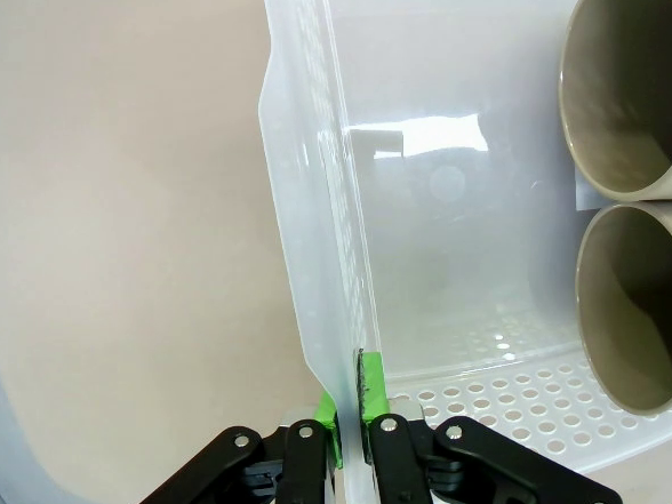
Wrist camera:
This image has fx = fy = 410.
the surface at x=9, y=284 z distance from camera: 28.4 centimetres
the surface at x=533, y=89 distance from lens: 17.7 centimetres
measured depth of the surface at x=528, y=422: 16.3 centimetres
